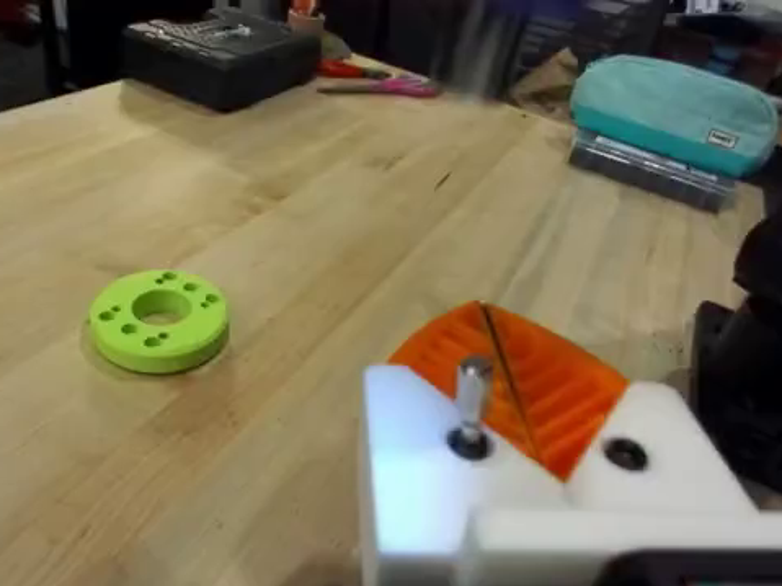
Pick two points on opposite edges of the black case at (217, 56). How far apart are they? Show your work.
Physical span ≈ 23.1 cm
Edges: (127, 28), (301, 83)
Span in the image = √((301 − 127)² + (83 − 28)²) = 182 px
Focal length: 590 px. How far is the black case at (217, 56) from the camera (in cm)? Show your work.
Depth = focal length × physical span / span in the image = 590 × 23.1 / 182 = 74.9 cm
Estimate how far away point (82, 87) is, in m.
2.63
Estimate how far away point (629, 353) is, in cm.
47.2
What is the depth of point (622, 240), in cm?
62.6
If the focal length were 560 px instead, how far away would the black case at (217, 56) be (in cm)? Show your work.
Depth = focal length × physical span / span in the image = 560 × 23.1 / 182 = 71.1 cm
